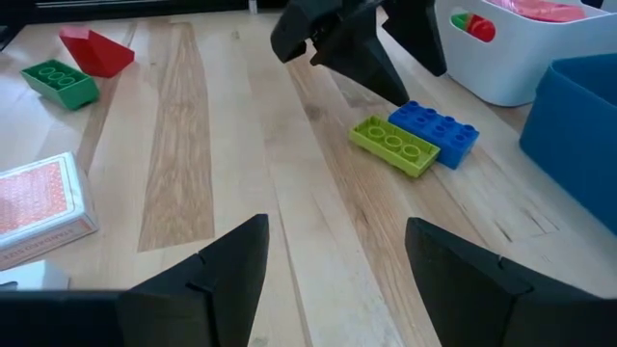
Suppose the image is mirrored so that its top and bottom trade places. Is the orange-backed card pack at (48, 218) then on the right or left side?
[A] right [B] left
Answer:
[B] left
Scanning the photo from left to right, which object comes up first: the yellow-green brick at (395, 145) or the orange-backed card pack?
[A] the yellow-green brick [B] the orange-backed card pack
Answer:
[B] the orange-backed card pack
